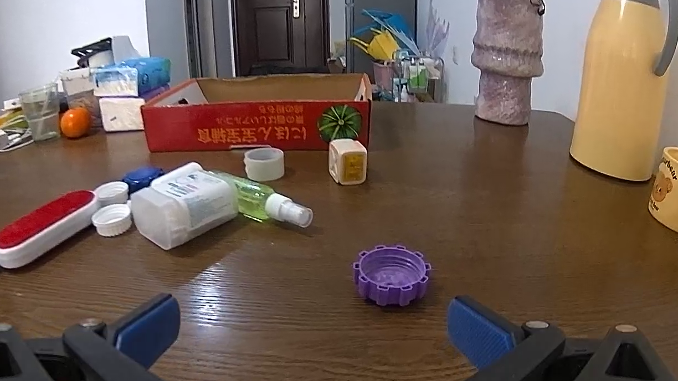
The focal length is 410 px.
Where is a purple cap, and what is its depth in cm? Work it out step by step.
Pixel: (392, 275)
Edge pixels: (353, 276), (430, 276)
Size in the image = 430 - 353 = 77 px
Physical size: about 5.4 cm
Depth = focal length * physical size / size in the image = 410 * 5.4 / 77 = 28.8 cm
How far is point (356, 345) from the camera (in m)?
0.246
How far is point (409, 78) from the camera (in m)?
2.076
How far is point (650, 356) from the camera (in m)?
0.061
